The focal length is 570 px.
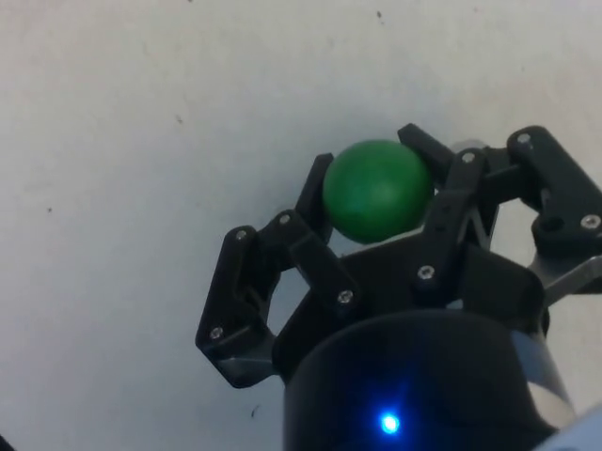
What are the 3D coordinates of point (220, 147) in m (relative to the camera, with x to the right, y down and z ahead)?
(-0.050, -0.053, 0.346)

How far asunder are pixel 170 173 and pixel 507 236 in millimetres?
215

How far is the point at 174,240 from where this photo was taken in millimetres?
384

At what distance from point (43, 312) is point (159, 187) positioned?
0.148m

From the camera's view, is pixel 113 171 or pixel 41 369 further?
pixel 41 369

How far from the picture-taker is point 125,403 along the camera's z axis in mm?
473

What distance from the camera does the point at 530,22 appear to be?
296 millimetres

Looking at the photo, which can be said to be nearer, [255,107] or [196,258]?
[255,107]

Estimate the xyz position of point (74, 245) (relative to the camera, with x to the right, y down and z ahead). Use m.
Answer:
(-0.155, 0.007, 0.392)

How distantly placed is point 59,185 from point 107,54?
0.315 ft

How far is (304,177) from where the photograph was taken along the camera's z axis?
0.352 metres

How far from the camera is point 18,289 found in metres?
0.416

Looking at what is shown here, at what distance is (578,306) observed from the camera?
38.5 cm

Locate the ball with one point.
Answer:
[378, 192]

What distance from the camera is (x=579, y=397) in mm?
428

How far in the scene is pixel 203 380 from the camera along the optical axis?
0.452 metres

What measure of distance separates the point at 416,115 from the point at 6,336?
0.346 metres

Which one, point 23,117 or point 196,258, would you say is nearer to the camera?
point 23,117
